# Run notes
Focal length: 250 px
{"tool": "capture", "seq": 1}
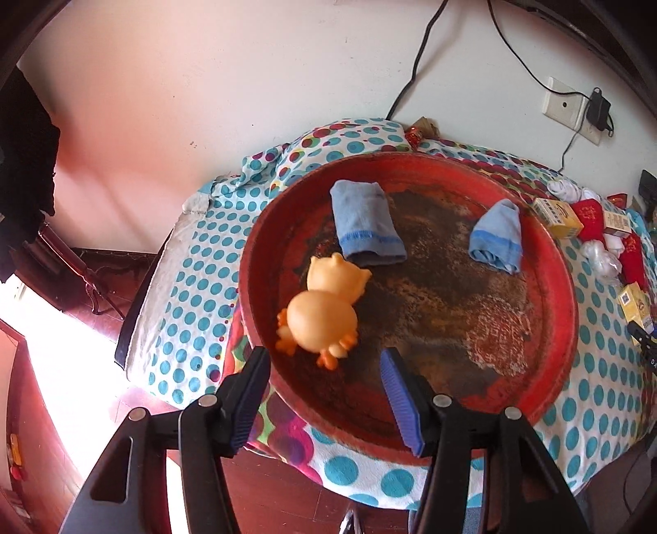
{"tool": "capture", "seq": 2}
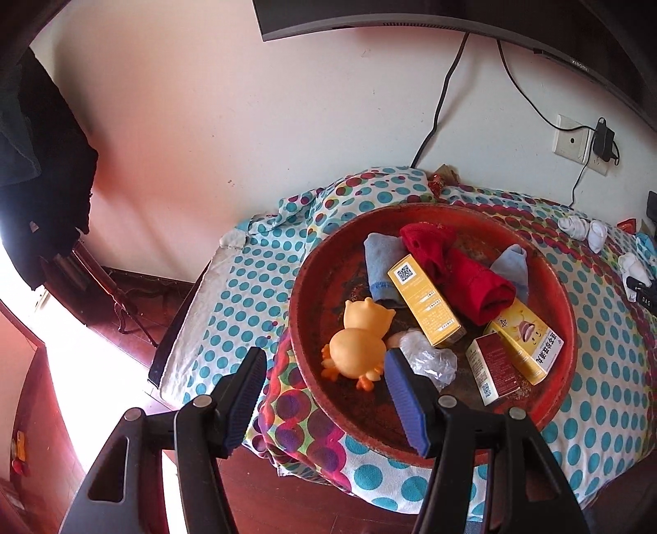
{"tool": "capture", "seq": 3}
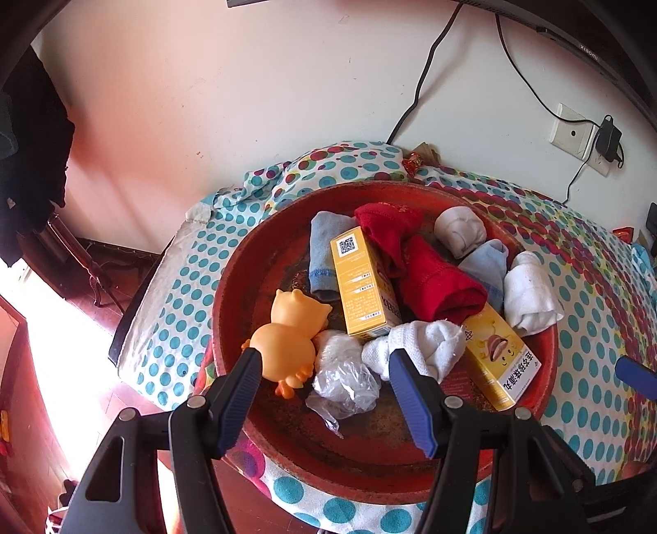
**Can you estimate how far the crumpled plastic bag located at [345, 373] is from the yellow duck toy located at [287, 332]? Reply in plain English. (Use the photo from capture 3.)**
Estimated: 50 millimeters.

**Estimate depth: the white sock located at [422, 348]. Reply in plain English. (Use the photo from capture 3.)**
Depth: 148 millimeters.

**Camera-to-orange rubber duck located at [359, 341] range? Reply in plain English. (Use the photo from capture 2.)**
206 millimeters, roughly.

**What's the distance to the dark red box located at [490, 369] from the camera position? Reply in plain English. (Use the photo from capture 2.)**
The dark red box located at [490, 369] sits about 177 millimeters away.

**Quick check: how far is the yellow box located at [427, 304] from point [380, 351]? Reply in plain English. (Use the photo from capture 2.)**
Approximately 58 millimeters.

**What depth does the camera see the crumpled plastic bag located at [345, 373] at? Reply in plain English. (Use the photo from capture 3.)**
Close to 167 millimeters.

